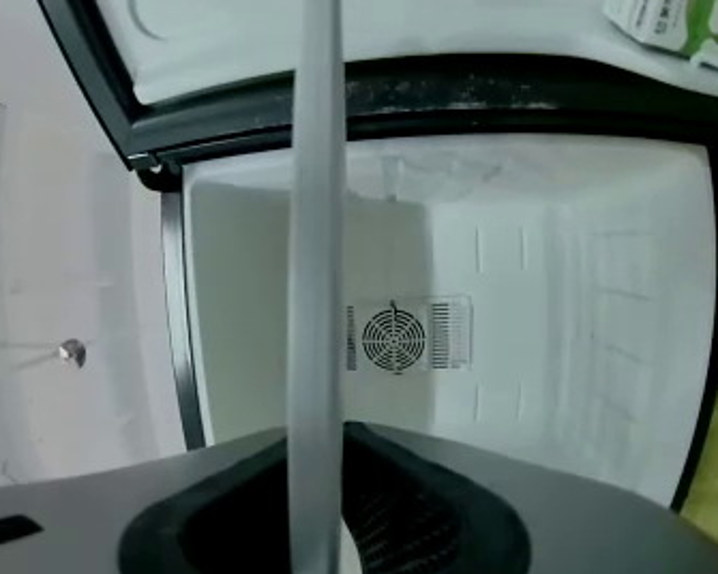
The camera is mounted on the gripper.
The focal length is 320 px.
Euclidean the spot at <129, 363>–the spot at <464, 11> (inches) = 117
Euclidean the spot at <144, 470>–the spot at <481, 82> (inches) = 7
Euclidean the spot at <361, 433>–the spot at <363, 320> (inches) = 12
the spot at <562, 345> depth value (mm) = 386
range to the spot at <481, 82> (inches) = 5
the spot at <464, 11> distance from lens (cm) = 11
